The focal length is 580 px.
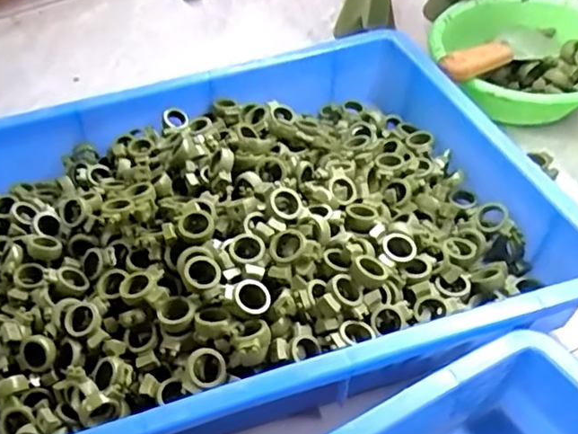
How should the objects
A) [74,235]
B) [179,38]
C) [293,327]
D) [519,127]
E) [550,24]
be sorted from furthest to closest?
[179,38]
[550,24]
[519,127]
[74,235]
[293,327]

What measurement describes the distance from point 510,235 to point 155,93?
35.4 cm

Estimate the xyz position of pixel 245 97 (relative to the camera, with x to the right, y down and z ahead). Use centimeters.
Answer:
(-4.9, -12.4, 64.0)

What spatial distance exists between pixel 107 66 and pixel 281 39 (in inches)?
9.16

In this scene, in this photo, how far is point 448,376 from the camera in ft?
1.218

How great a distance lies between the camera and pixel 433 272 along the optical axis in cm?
47.1

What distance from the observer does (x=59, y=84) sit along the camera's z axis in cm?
75.2

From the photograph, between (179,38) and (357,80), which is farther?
(179,38)

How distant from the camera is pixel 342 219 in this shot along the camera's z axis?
46.1cm

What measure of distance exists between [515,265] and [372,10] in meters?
0.344

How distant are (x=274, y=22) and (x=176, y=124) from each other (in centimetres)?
29.2

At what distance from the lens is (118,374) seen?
0.367 metres

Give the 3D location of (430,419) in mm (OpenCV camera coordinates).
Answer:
(91, 132, 372)

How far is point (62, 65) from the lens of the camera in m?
0.779

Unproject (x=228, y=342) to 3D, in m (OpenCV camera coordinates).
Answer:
(-0.042, 0.086, 0.386)

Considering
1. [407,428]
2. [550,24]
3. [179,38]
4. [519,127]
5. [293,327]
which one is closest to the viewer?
[407,428]

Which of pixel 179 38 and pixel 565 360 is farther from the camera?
pixel 179 38

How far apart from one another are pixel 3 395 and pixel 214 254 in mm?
178

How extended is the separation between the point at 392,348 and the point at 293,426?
104mm

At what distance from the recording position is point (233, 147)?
0.530 metres

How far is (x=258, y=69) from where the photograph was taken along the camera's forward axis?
61.9 centimetres

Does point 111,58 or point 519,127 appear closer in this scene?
point 519,127

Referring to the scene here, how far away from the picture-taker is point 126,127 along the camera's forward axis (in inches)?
23.19
